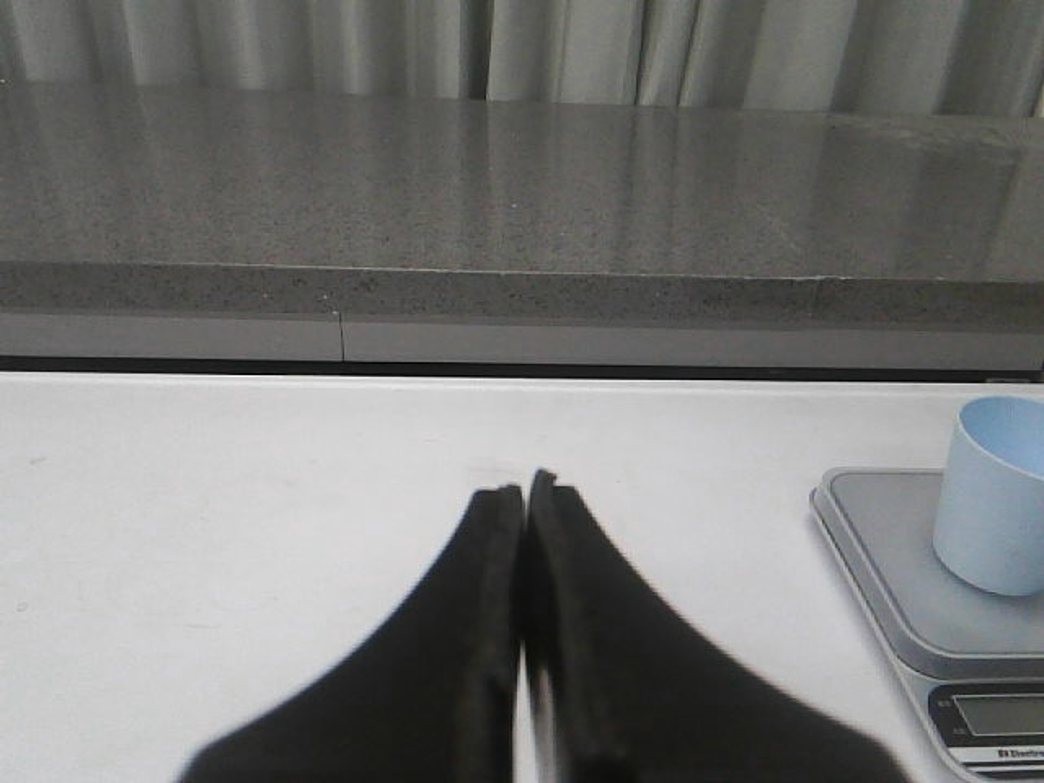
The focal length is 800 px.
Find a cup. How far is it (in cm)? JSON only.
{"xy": [987, 539], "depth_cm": 40.4}
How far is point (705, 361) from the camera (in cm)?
66.5
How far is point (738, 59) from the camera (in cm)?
115.2
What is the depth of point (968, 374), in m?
0.681
